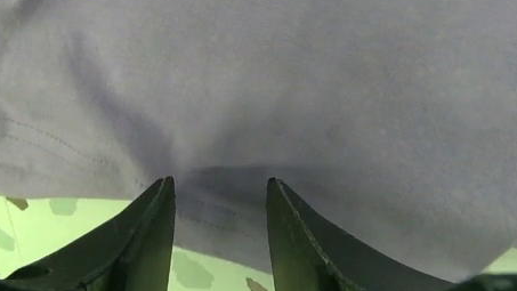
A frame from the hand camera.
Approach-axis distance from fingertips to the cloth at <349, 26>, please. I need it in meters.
approximately 0.031 meters
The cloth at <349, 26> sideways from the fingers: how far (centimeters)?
right 4.0 centimeters
